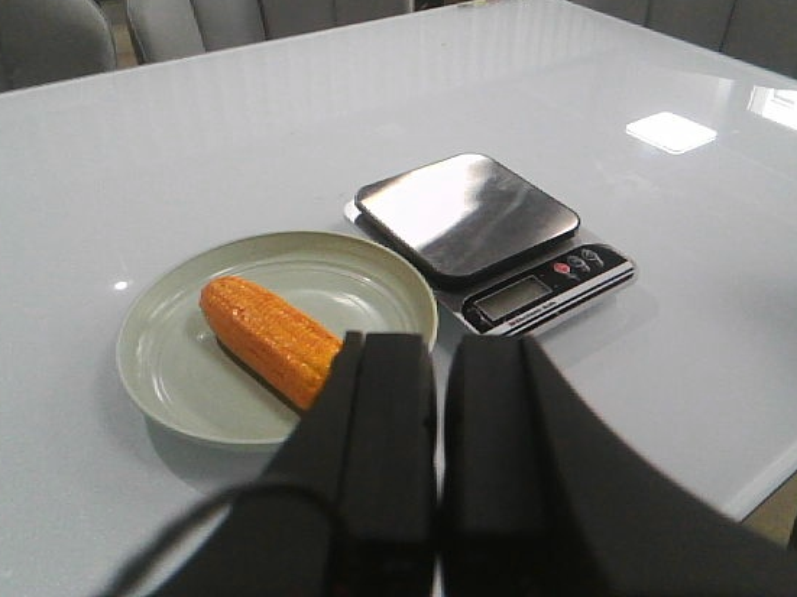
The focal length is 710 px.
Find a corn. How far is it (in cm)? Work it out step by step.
Position in the image: (272, 336)
Endpoints: (245, 362), (289, 305)
Size in pixels = √((289 - 245)² + (362 - 305)²) = 72 px
Actual size ≈ 4.2 cm
Distance from the camera = focal length × actual size / size in pixels = 710 × 4.2 / 72 = 41.4 cm
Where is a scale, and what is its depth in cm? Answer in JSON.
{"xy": [506, 258], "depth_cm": 50.0}
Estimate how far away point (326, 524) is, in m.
0.068
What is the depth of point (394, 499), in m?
0.076
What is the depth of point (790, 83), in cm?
88.3
